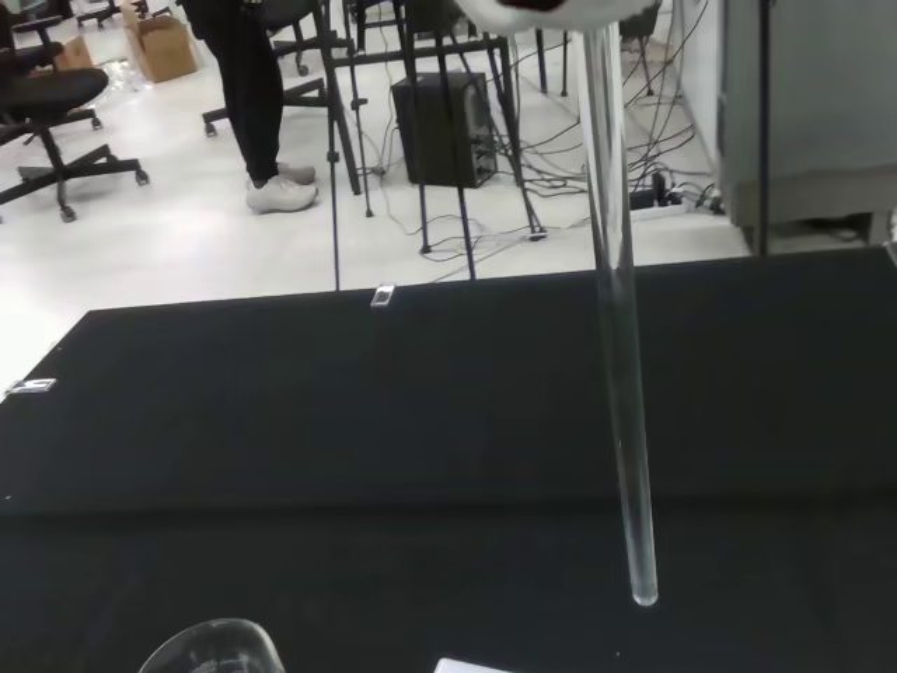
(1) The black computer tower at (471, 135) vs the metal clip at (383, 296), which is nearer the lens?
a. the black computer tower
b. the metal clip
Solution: b.
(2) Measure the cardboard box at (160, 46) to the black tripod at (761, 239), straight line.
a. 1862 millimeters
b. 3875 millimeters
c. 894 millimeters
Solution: b.
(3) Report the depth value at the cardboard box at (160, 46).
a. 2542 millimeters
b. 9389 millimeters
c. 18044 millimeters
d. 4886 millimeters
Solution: d.
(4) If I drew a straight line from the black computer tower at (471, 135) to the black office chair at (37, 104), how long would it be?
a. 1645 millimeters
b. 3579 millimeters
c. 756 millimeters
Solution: a.
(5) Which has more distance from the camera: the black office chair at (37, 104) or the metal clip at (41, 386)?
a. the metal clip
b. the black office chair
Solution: b.
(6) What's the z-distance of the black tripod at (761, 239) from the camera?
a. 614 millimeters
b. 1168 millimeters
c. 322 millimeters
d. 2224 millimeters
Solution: d.
